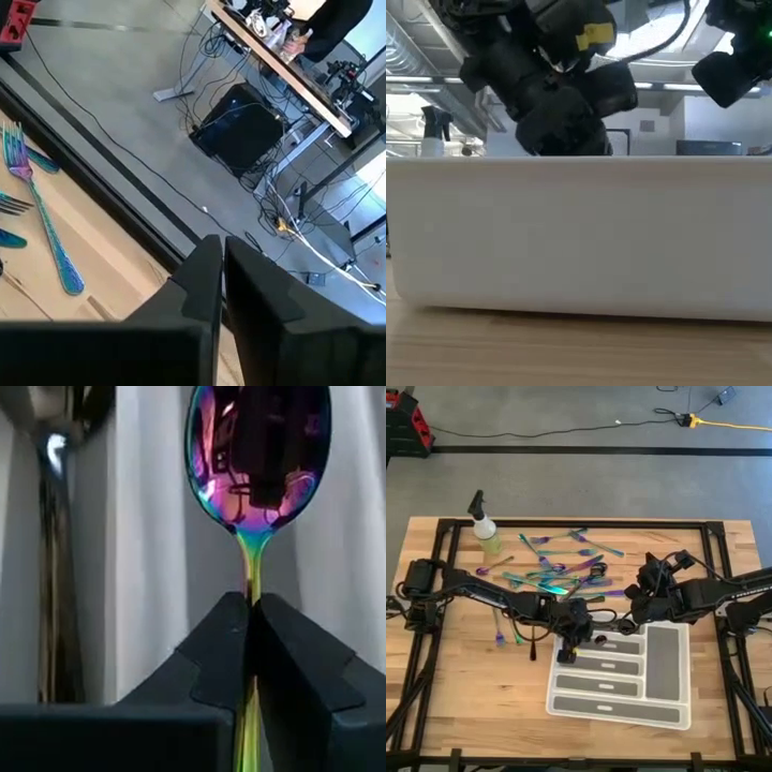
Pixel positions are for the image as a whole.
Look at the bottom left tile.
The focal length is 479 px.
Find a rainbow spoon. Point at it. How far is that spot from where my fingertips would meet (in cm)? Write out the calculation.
Where the fingertips would meet: pixel (250, 618), depth ≈ 11.0 cm
Rainbow spoon: pixel (257, 424), depth ≈ 11.0 cm
Forward = object depth − fingertip depth = 11.0 − 11.0 = 0.0 cm
Right of the fingertips ≈ 0.2 cm
Down from the fingertips ≈ -4.4 cm
Total distance = √(forward² + right² + down²) = √(0.0² + 0.2² + (-4.4)²) = 4.4 cm
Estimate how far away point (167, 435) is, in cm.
14.7
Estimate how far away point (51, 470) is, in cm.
14.5
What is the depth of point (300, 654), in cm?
7.4
